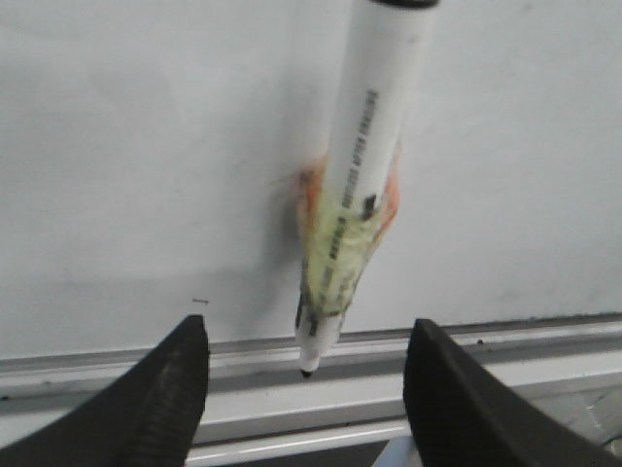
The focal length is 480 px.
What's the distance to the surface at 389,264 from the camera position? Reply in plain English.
About 0.176 m from the camera.
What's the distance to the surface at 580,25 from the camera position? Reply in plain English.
About 0.125 m from the camera.
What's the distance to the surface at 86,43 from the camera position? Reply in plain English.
About 0.102 m from the camera.
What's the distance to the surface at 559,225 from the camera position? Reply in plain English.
About 0.182 m from the camera.
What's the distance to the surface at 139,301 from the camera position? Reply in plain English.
About 0.161 m from the camera.
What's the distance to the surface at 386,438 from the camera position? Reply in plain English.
About 0.294 m from the camera.
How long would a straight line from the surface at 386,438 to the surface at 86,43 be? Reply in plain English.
It's about 0.274 m.
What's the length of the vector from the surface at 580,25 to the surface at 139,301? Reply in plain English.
Around 0.153 m.
